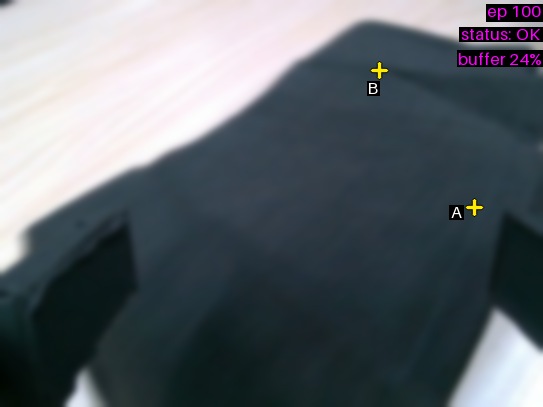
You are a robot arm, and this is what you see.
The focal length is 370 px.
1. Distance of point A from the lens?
21 centimeters
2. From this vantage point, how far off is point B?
29 centimeters
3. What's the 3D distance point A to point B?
14 centimeters
